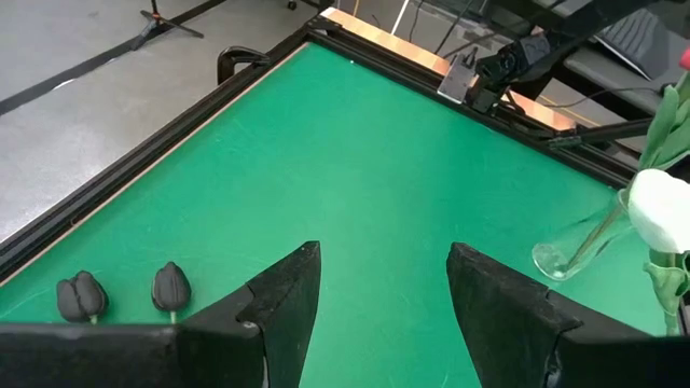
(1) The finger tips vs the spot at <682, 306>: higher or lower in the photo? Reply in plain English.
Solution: In the photo, the finger tips appear higher than the spot at <682, 306>.
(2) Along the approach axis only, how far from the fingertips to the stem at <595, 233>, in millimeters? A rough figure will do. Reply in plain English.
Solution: The approach depth from the fingertips to the stem at <595, 233> is about 288 mm.
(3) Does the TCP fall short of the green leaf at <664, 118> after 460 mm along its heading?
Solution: No
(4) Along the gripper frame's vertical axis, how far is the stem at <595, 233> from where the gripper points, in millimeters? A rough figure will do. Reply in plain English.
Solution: The TCP, moving up or down in the gripper's own frame to center on the stem at <595, 233>, needs to go 131 mm down.
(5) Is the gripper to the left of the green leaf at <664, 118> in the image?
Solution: Yes
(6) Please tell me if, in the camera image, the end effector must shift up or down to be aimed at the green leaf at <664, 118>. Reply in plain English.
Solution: In image space, the end effector points at the green leaf at <664, 118> after moving up.
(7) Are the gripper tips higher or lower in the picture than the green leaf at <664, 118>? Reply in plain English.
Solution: The gripper tips are lower in the picture.
